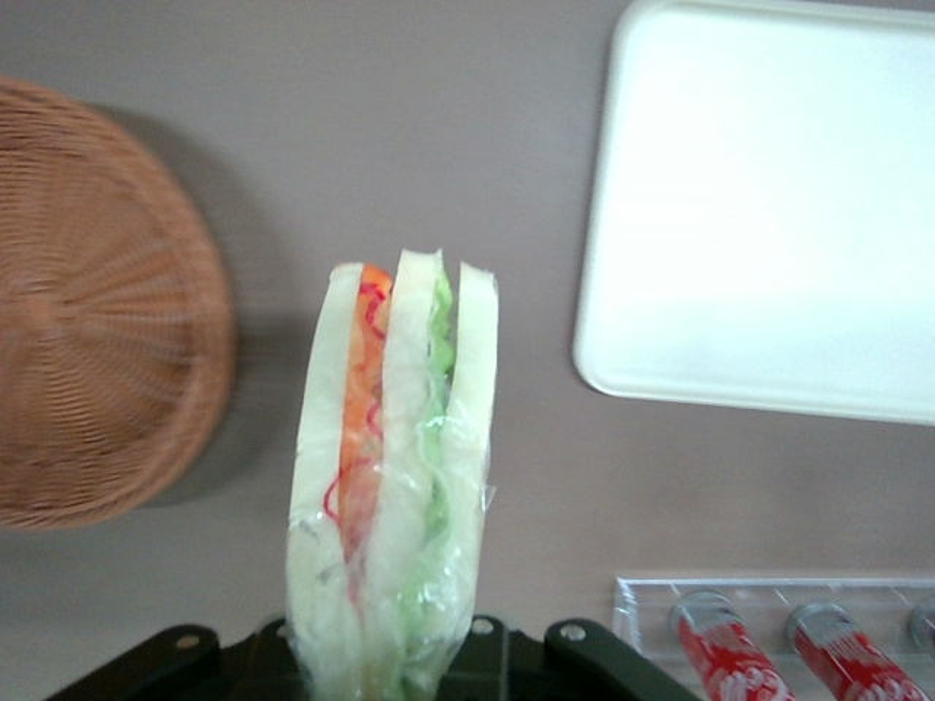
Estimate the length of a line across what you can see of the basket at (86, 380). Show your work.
Actual size ≈ 25.1 cm
Opposite edges: (117, 126), (117, 513)
Size in pixels = 513 - 126 = 387 px
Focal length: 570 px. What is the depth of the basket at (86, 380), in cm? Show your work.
Depth = focal length * actual size / size in pixels = 570 * 25.1 / 387 = 37.0 cm
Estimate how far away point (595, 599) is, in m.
0.467
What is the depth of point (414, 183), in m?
0.392
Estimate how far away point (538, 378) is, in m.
0.424
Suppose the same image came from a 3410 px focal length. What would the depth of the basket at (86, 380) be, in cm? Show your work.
Depth = focal length * actual size / size in pixels = 3410 * 25.1 / 387 = 221.2 cm
